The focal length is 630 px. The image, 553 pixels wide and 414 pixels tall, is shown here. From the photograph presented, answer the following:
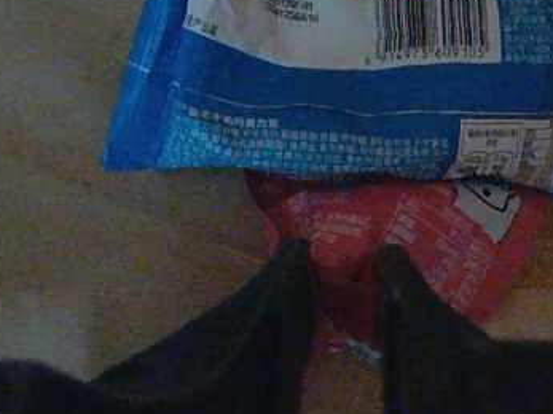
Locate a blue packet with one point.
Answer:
(343, 69)

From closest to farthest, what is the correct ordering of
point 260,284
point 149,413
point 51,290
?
point 149,413
point 260,284
point 51,290

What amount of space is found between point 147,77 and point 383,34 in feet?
0.172

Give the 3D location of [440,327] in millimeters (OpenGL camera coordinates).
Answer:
(24, -17, -88)

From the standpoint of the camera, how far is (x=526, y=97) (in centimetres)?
13.5

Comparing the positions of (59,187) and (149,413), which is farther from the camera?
(59,187)

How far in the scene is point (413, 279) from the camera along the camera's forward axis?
0.111 metres

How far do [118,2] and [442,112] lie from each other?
0.284ft

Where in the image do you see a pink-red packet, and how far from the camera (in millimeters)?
[447,230], 139 millimeters

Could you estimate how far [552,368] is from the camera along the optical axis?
34 millimetres

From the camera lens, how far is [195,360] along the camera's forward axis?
80mm

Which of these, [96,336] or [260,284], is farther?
[96,336]

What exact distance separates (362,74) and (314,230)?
3.7cm

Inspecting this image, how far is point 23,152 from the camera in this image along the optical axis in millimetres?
153

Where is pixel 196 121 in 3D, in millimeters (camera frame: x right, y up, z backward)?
(-17, 18, -138)

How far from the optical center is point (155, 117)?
5.42 inches

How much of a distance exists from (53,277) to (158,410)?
0.371 ft

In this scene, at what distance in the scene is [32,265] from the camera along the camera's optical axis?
151mm

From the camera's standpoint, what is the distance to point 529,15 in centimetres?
13.6
